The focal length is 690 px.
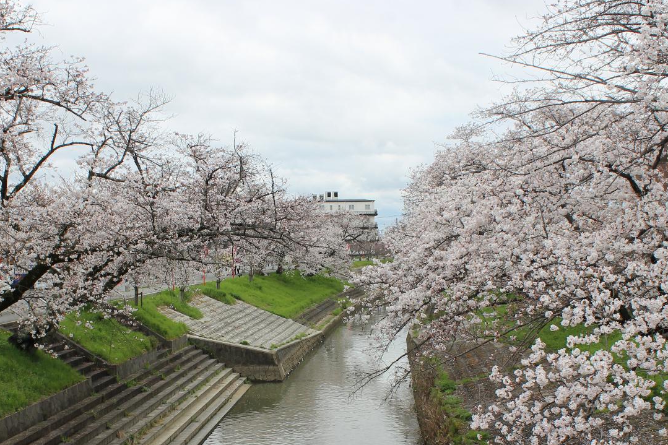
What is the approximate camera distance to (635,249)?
880 centimetres

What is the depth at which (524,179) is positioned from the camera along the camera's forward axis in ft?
40.1

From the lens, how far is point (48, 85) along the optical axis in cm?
1147

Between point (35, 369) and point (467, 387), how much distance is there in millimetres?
10103

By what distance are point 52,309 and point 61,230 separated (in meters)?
2.29

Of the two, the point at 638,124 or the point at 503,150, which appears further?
the point at 503,150

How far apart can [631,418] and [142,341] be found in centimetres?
1445

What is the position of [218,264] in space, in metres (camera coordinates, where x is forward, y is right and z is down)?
(19.42, -3.28, 1.22)

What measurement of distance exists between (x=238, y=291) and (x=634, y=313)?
101 ft

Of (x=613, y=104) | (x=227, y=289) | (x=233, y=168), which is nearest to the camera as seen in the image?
(x=613, y=104)

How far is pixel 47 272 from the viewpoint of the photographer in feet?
41.8

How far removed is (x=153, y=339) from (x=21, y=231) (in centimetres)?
1056

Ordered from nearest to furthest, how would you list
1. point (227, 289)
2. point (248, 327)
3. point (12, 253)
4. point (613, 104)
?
point (613, 104), point (12, 253), point (248, 327), point (227, 289)

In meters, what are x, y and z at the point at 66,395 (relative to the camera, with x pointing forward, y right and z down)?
(14.79, -5.98, 3.85)

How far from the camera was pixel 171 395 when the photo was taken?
19.6 metres

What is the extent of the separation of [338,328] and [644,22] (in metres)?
35.3

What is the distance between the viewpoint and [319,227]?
177 feet

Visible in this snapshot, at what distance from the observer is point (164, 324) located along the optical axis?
2420cm

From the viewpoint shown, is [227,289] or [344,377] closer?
[344,377]

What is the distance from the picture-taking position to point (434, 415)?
16601 mm

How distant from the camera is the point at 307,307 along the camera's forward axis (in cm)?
4321

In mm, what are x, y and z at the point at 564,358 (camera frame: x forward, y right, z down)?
(7388, 2431, 1460)
